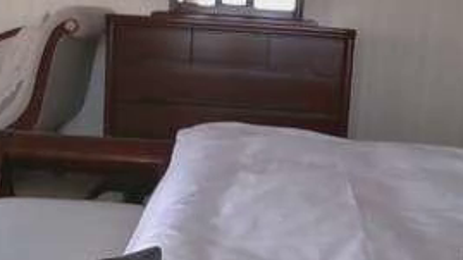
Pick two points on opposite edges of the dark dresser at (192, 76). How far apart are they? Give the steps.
Actual span ≈ 111.8 cm
Edge pixels: (107, 76), (350, 76)
Span in pixels = 350 - 107 = 243 px
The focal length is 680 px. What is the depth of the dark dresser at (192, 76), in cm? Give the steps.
Distance from the camera = focal length · actual span / span in pixels = 680 · 111.8 / 243 = 312.9 cm
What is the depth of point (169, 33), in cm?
309.3
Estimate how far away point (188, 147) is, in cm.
153.2
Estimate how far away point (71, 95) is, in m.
3.206
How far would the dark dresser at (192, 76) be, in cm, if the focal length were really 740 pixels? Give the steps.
Distance from the camera = focal length · actual span / span in pixels = 740 · 111.8 / 243 = 340.5 cm
